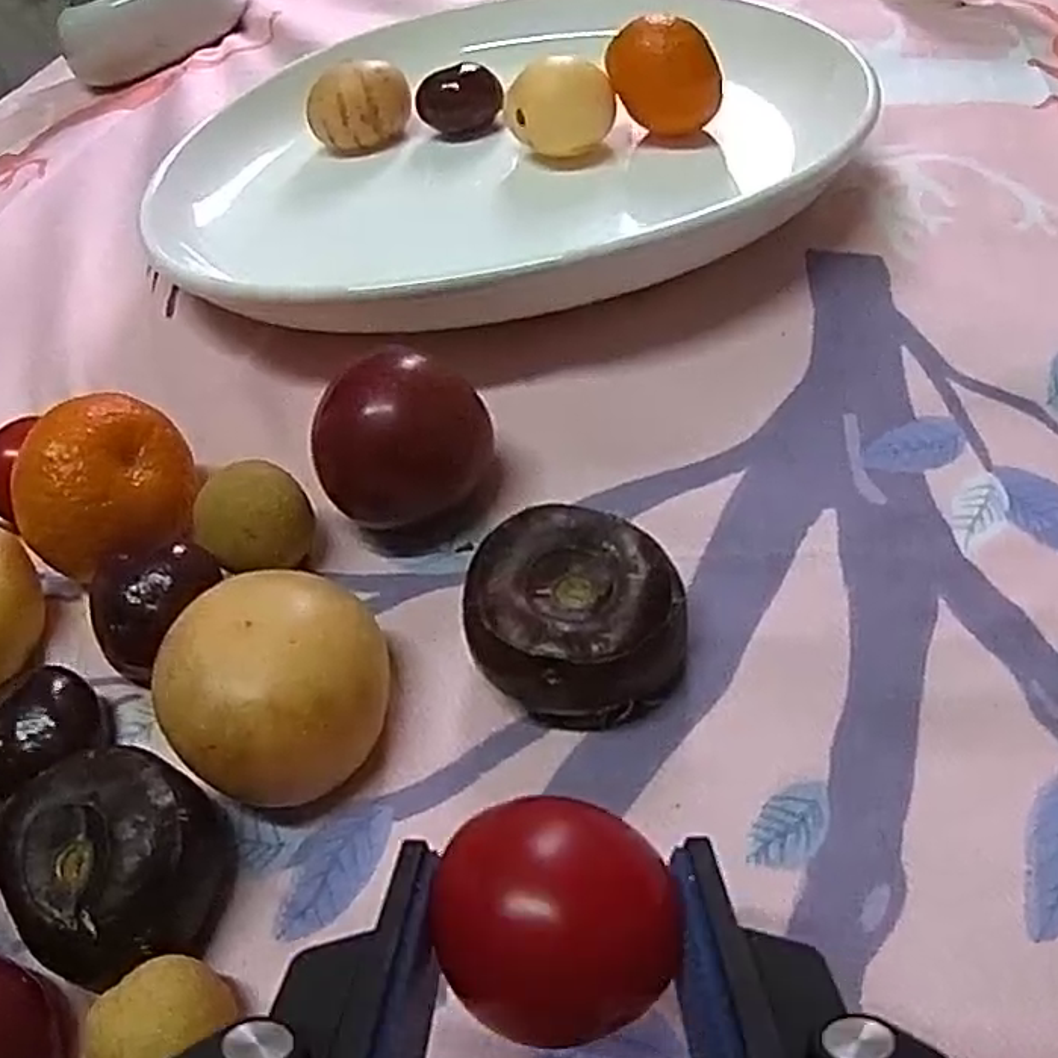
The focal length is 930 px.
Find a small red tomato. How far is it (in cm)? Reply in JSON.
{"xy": [553, 904], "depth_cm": 10.0}
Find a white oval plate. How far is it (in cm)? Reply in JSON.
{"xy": [418, 235], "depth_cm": 28.0}
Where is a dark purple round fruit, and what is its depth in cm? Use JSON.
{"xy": [140, 591], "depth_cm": 18.3}
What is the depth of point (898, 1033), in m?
0.07
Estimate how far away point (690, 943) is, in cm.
10.2
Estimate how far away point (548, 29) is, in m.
0.35
